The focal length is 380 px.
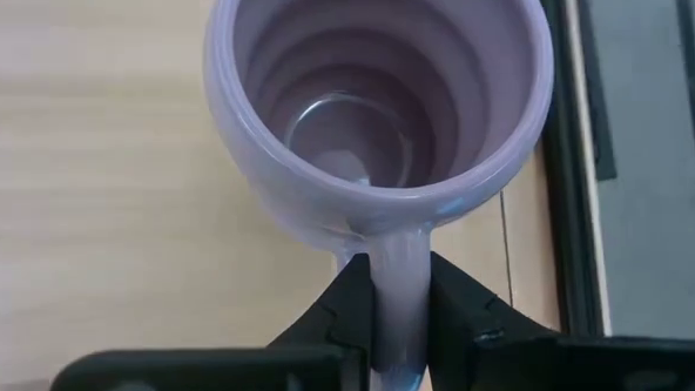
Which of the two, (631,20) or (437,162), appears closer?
(437,162)

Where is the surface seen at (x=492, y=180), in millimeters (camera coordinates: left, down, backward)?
(-32, -3, -85)

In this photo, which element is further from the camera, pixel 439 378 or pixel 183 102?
pixel 183 102

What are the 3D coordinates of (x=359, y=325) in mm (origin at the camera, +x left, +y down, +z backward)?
(-2, 23, -65)

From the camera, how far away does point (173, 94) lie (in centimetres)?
19.3

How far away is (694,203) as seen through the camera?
4.129 ft

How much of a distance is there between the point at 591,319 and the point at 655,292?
1.239m

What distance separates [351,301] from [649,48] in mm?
1659

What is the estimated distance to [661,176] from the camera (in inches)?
48.75

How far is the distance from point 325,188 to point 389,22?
75 mm

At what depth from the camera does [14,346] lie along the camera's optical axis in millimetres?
169

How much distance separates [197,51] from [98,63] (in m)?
0.047

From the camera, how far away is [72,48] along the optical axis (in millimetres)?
186

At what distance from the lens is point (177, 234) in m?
0.188

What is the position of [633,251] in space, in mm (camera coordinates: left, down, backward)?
(-897, 177, -1175)

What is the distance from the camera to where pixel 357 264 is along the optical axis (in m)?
0.096

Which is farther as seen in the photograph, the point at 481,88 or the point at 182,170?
the point at 182,170

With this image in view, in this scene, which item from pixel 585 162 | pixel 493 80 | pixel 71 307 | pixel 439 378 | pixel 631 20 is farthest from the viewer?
pixel 631 20

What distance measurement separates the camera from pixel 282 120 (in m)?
0.149

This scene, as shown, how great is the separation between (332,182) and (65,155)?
0.167 metres

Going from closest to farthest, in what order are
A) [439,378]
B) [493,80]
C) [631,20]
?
[439,378] → [493,80] → [631,20]

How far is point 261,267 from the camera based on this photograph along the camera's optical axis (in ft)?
0.639

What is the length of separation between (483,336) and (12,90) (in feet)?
0.740
